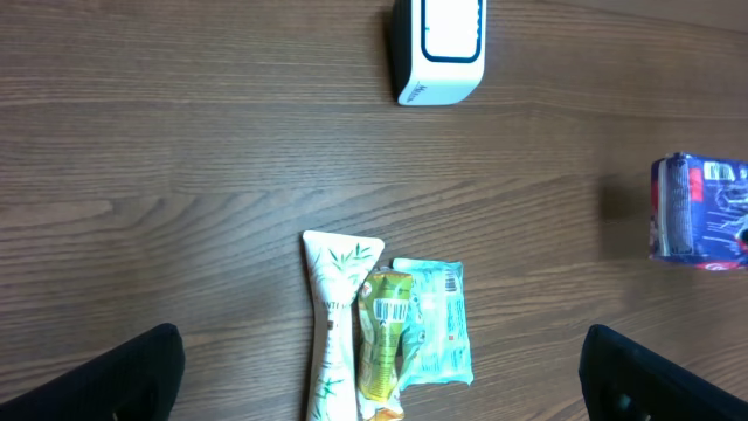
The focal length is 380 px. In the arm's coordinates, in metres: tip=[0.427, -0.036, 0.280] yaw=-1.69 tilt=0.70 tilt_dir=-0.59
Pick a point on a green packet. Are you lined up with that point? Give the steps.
Green packet: pixel (437, 363)
Going straight down, the gripper lands at: (264, 290)
Offset right in the picture ≈ 0.162 m
Offset up in the picture ≈ -0.070 m
Picture right, in the arm's axes = (cos(yaw), sin(yaw)) = (cos(-1.69), sin(-1.69)) = (-0.119, -0.993)
Picture up, in the arm's axes = (-sin(yaw), cos(yaw)) = (0.993, -0.119)
Move = offset right × picture right + offset up × picture up = 0.162 × (-0.119, -0.993) + (-0.070) × (0.993, -0.119) = (-0.089, -0.153) m
Goal = tip + move = (0.427, -0.036) + (-0.089, -0.153) = (0.338, -0.189) m
Length of the move = √((-0.089)² + (-0.153)²) = 0.177 m
Lined up (within 0.02 m)? 0.177 ≥ 0.02, so no
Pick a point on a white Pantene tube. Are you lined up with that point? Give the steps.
White Pantene tube: pixel (341, 255)
Going straight down, the gripper lands at: (264, 290)
Offset right in the picture ≈ 0.068 m
Offset up in the picture ≈ 0.033 m
Picture right, in the arm's axes = (cos(yaw), sin(yaw)) = (cos(-1.69), sin(-1.69)) = (-0.119, -0.993)
Picture up, in the arm's axes = (-sin(yaw), cos(yaw)) = (0.993, -0.119)
Move = offset right × picture right + offset up × picture up = 0.068 × (-0.119, -0.993) + 0.033 × (0.993, -0.119) = (0.025, -0.071) m
Goal = tip + move = (0.427, -0.036) + (0.025, -0.071) = (0.452, -0.107) m
Length of the move = √(0.025² + (-0.071)²) = 0.075 m
Lined up (within 0.02 m)? 0.075 ≥ 0.02, so no
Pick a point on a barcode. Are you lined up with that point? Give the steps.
Barcode: pixel (390, 309)
Going straight down, the gripper lands at: (264, 290)
Offset right in the picture ≈ 0.106 m
Offset up in the picture ≈ -0.016 m
Picture right, in the arm's axes = (cos(yaw), sin(yaw)) = (cos(-1.69), sin(-1.69)) = (-0.119, -0.993)
Picture up, in the arm's axes = (-sin(yaw), cos(yaw)) = (0.993, -0.119)
Move = offset right × picture right + offset up × picture up = 0.106 × (-0.119, -0.993) + (-0.016) × (0.993, -0.119) = (-0.029, -0.103) m
Goal = tip + move = (0.427, -0.036) + (-0.029, -0.103) = (0.398, -0.139) m
Length of the move = √((-0.029)² + (-0.103)²) = 0.107 m
Lined up (within 0.02 m)? 0.107 ≥ 0.02, so no
